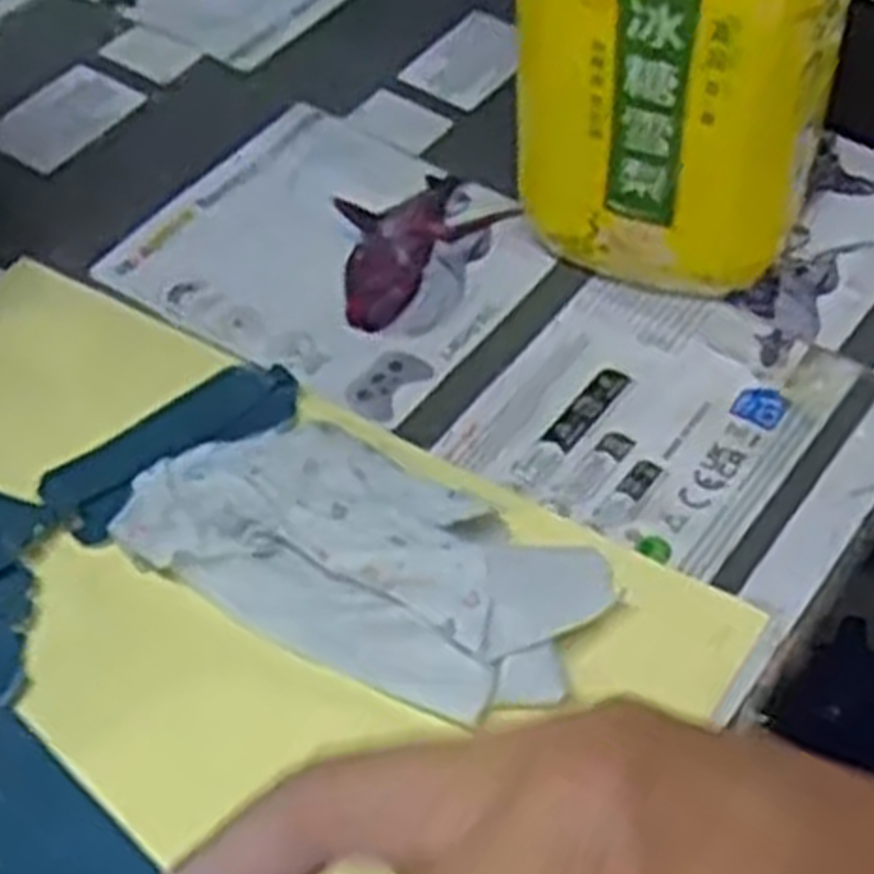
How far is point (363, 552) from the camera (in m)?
0.40
